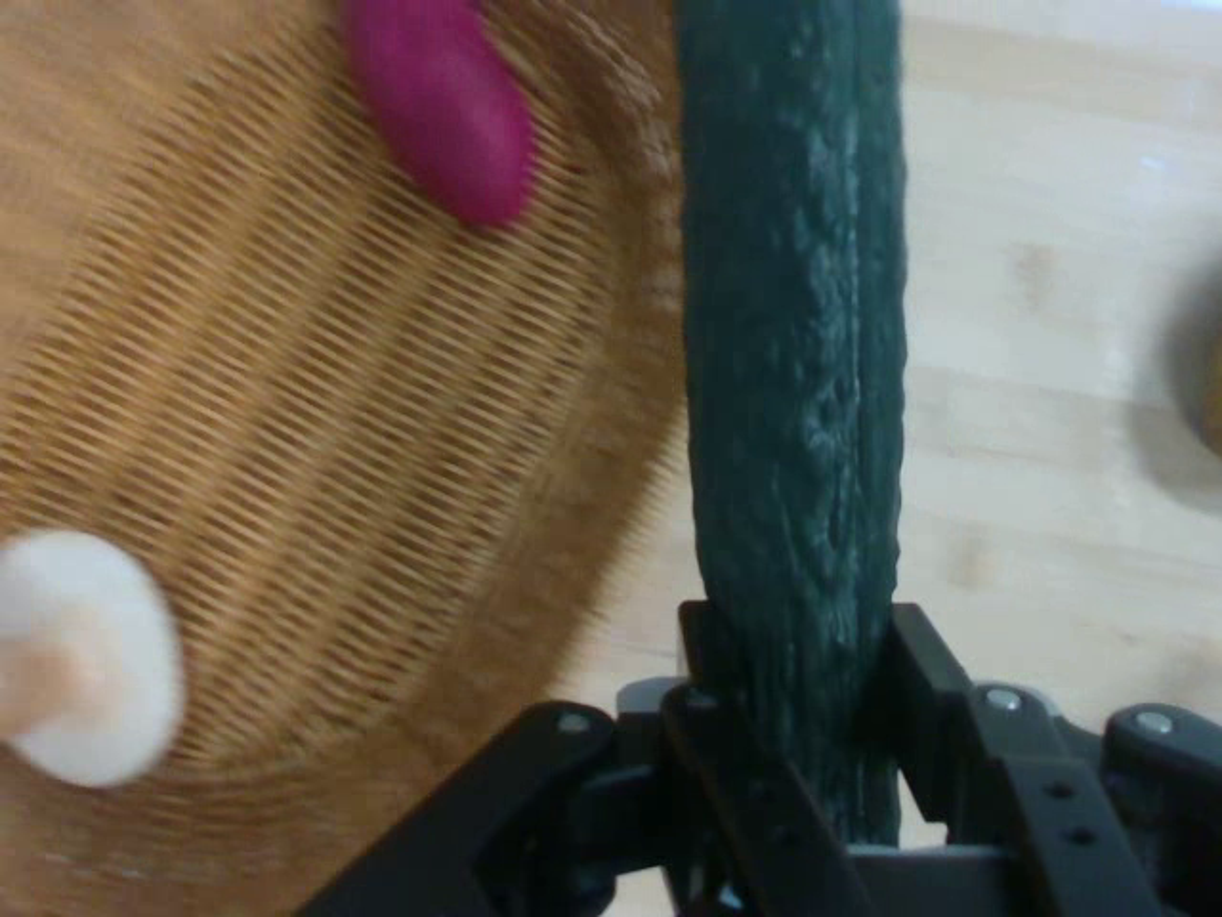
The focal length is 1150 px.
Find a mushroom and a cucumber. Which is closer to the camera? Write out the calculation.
Mushroom: pixel (77, 660), depth: about 36.3 cm
Cucumber: pixel (793, 383), depth: about 14.6 cm
Depths: 14.6 < 36.3
Closer to the camera: cucumber
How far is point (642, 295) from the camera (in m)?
0.389
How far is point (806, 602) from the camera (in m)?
0.152
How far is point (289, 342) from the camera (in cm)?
39.0
